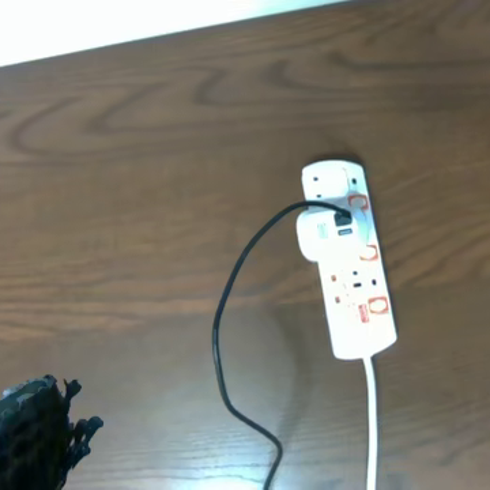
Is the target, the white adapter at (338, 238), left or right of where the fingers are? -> right
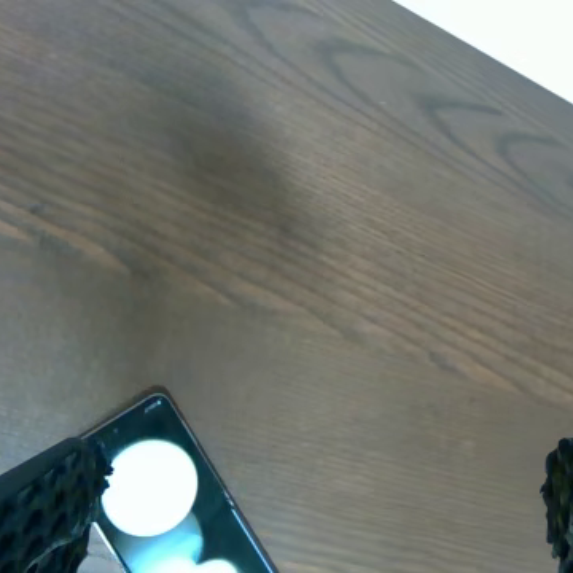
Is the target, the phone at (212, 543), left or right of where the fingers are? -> left
